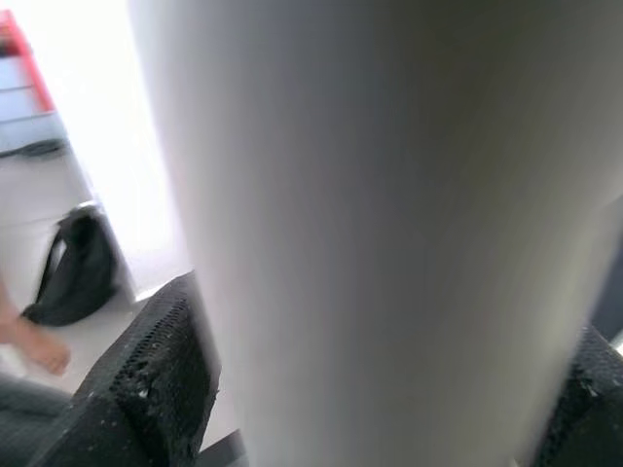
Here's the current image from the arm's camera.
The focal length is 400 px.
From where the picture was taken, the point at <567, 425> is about 6 centimeters away.
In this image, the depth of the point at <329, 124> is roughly 4 centimeters.
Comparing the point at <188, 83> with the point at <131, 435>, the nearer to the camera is the point at <188, 83>.
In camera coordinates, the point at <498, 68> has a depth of 4 centimeters.
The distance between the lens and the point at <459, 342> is 5 centimeters.
